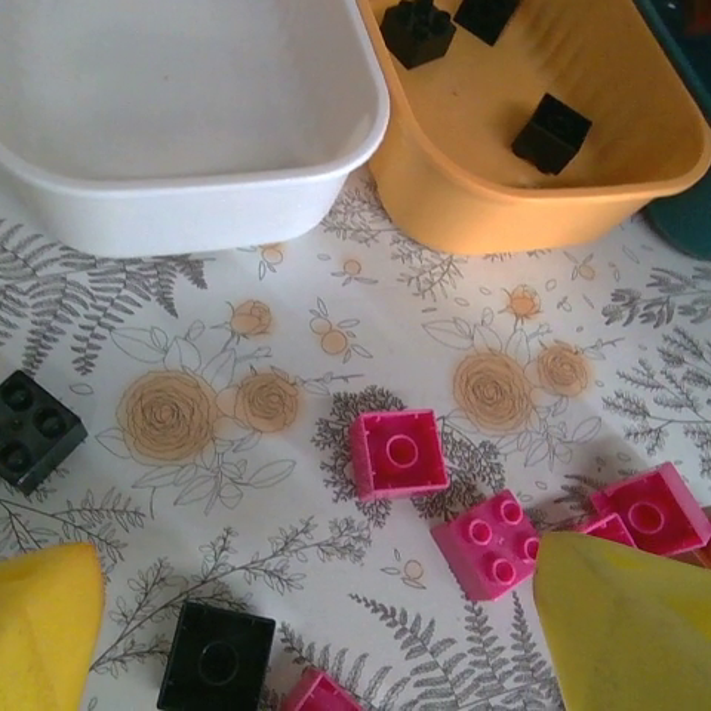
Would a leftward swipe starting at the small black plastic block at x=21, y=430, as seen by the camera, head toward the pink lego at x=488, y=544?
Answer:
No
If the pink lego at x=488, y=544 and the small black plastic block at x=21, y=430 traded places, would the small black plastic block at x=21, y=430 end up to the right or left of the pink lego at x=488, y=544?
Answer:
Right
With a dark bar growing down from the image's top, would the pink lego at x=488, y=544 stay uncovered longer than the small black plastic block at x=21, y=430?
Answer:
Yes
